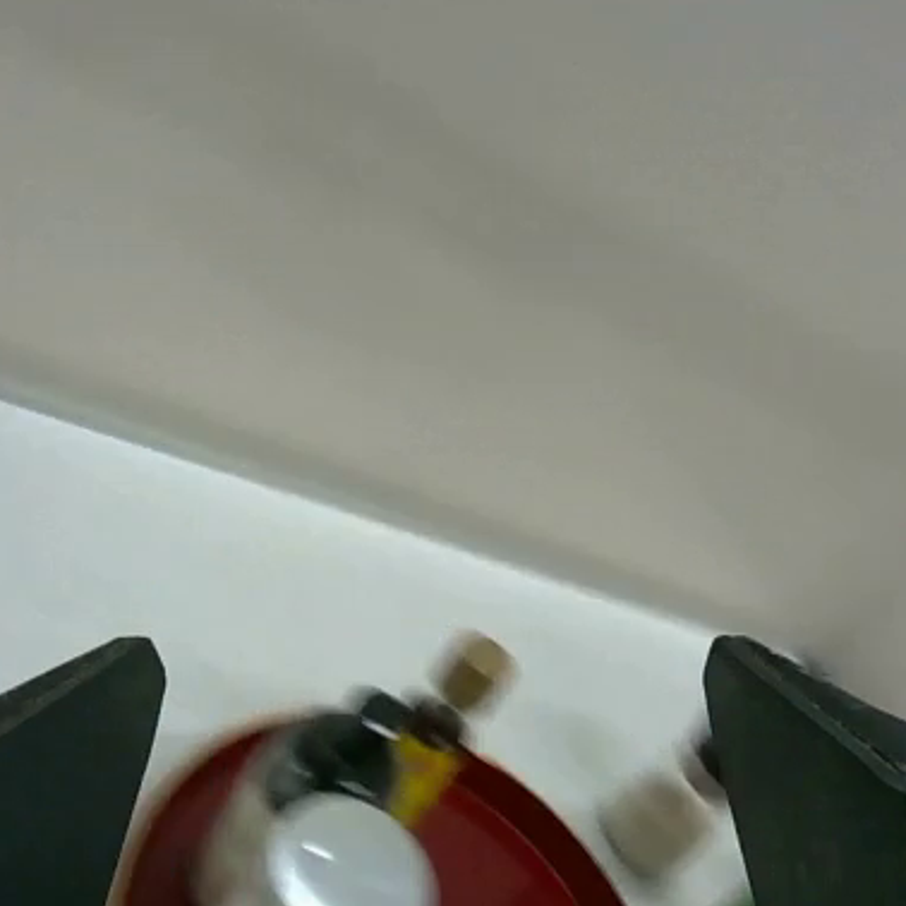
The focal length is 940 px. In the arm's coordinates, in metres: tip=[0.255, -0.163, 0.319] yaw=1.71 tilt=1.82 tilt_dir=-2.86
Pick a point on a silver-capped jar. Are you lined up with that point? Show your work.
Silver-capped jar: at (339, 890)
Spot straight below the gripper: below the picture
Error right in the picture: about 0.047 m
Error up in the picture: about 0.070 m
Picture right, in the arm's axes = (cos(yaw), sin(yaw)) = (cos(1.71), sin(1.71)) = (-0.139, 0.990)
Picture up, in the arm's axes = (-sin(yaw), cos(yaw)) = (-0.990, -0.139)
Move = error right * picture right + error up * picture up = 0.047 * (-0.139, 0.990) + 0.070 * (-0.990, -0.139) = (-0.076, 0.037) m
Target = tip + move = (0.255, -0.163) + (-0.076, 0.037) = (0.179, -0.126) m
Length of the move = sqrt((-0.076)^2 + 0.037^2) = 0.085 m
Lined up (within 0.02 m)? 0.085 >= 0.02, so no
